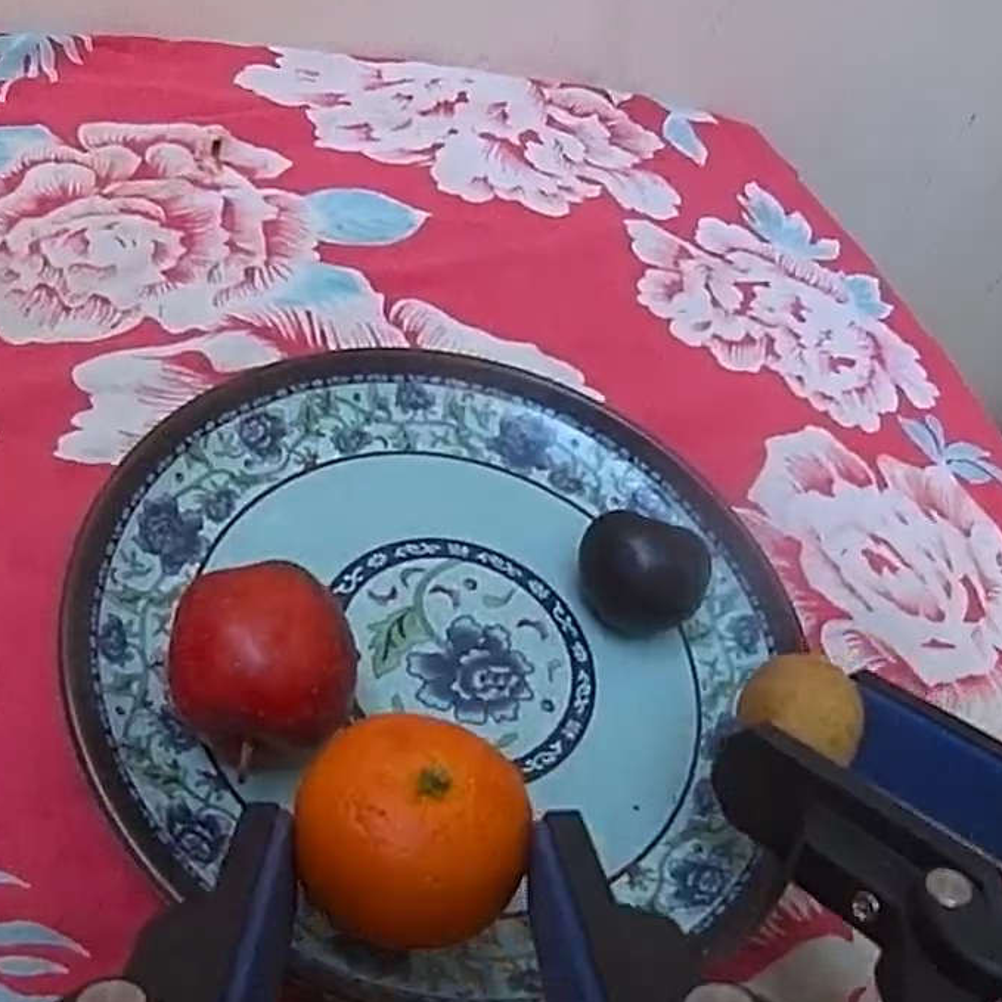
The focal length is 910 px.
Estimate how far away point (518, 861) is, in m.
0.117
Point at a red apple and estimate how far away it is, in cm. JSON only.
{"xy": [260, 654], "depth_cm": 13.6}
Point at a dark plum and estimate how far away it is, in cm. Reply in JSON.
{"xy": [642, 571], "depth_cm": 17.5}
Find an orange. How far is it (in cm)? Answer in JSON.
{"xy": [412, 831], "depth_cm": 11.2}
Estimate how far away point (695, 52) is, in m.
0.352
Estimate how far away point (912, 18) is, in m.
0.341
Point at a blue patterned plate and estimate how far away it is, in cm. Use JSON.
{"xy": [292, 493], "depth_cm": 18.6}
